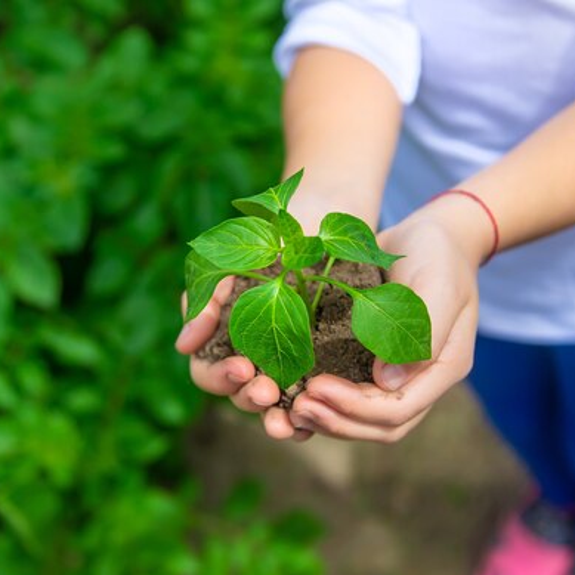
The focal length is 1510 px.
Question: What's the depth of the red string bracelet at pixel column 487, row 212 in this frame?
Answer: 797 millimeters.

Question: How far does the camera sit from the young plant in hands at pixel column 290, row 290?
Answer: 697 millimeters.

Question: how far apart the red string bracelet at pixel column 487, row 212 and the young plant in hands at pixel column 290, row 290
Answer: 150 millimeters.

